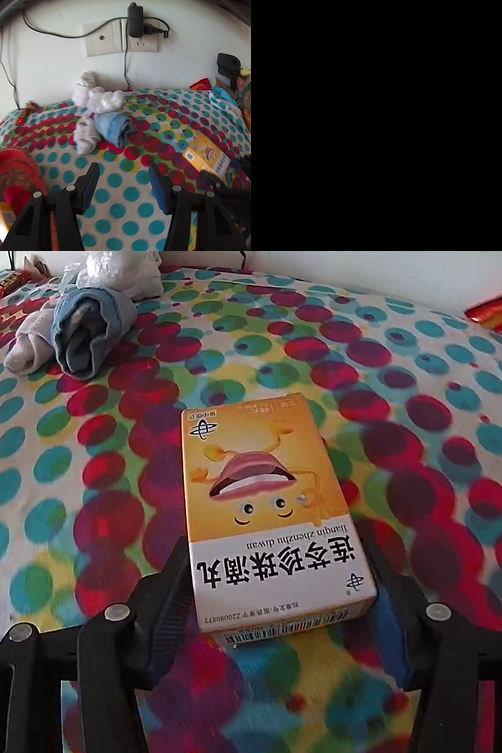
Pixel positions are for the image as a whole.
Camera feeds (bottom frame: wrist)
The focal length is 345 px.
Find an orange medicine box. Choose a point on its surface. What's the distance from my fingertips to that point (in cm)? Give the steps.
Where the fingertips would meet: pixel (277, 560), depth ≈ 12.9 cm
Orange medicine box: pixel (262, 504), depth ≈ 10.6 cm
Ahead = object depth - fingertip depth = 10.6 - 12.9 = -2.3 cm
Right of the fingertips ≈ -0.5 cm
Down from the fingertips ≈ -2.5 cm
Distance = sqrt(ahead^2 + right^2 + down^2) = sqrt((-2.3)^2 + (-0.5)^2 + (-2.5)^2) = 3.4 cm
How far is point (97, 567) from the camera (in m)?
0.114
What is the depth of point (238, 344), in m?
0.205
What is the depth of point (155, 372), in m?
0.187
